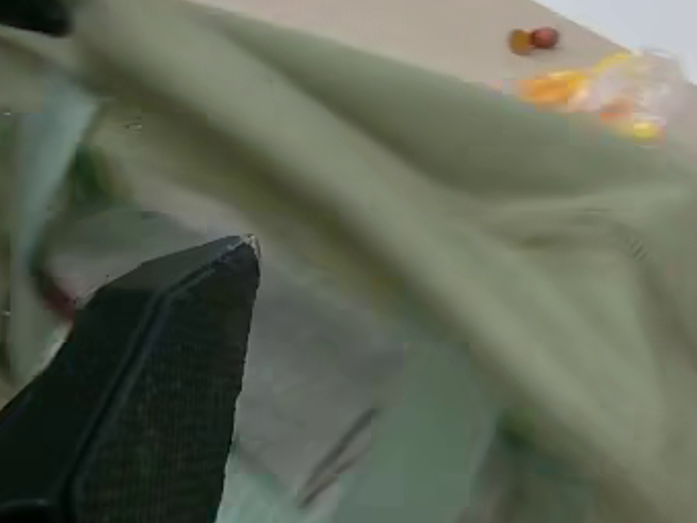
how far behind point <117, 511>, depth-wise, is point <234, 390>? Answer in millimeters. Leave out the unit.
28
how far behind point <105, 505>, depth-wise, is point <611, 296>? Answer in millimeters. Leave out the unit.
124
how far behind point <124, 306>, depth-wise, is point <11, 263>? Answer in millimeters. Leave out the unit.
178
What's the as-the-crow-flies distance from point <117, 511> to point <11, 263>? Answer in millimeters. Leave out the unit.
206
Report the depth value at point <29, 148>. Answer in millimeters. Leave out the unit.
238
